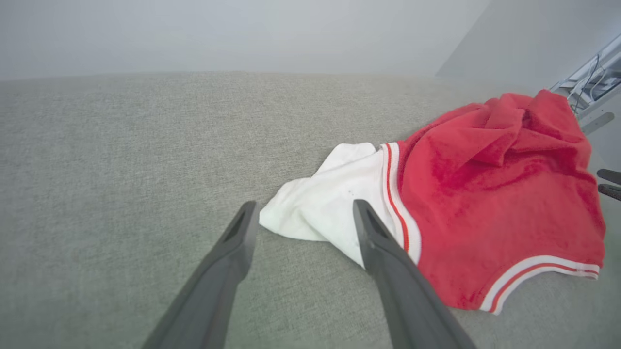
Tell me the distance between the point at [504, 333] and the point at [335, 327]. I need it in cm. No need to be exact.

Looks like 15 centimeters.

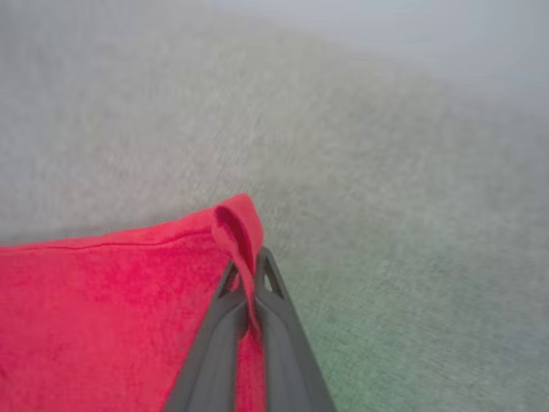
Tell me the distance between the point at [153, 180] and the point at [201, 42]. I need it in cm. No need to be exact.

Looks like 13 centimeters.

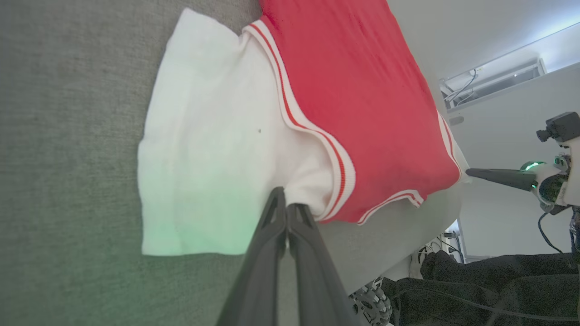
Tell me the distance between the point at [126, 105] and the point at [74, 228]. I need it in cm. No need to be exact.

Looks like 7 centimeters.

